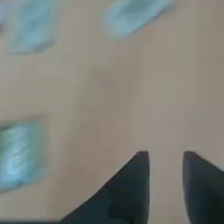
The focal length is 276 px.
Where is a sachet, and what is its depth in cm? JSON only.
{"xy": [18, 153], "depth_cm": 21.3}
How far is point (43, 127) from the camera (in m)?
0.216
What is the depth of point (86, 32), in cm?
23.6
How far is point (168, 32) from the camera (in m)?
0.225
